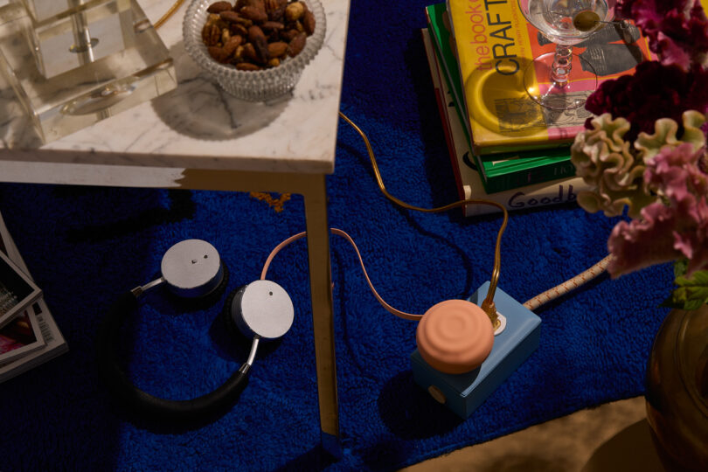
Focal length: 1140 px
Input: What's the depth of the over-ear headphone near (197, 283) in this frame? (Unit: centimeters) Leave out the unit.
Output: 107.9
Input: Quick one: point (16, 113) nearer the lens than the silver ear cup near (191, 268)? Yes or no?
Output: Yes
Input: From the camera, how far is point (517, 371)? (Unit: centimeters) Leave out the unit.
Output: 108.2
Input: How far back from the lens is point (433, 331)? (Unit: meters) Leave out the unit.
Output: 0.974
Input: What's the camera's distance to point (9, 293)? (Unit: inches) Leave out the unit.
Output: 42.2
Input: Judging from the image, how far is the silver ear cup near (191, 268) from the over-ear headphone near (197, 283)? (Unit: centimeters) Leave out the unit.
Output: 1.5
